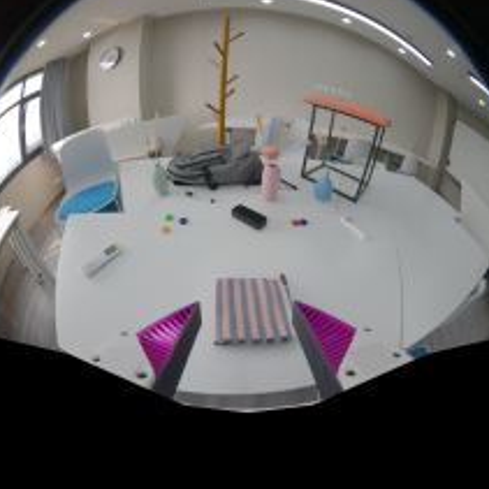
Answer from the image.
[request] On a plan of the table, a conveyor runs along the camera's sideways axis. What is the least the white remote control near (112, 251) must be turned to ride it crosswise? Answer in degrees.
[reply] 31°.
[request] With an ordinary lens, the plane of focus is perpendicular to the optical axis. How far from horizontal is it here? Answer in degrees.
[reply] 46°.
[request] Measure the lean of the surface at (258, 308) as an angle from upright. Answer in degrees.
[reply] 87°.
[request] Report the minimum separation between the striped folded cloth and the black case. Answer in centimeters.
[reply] 21.5cm.
